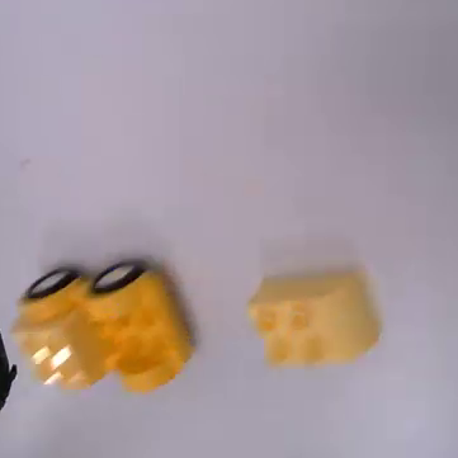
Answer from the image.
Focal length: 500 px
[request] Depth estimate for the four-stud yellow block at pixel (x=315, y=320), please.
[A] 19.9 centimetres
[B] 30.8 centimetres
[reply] [A] 19.9 centimetres
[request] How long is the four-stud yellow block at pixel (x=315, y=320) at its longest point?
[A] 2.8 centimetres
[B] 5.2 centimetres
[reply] [B] 5.2 centimetres
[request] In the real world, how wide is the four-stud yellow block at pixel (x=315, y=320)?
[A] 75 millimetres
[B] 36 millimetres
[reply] [B] 36 millimetres
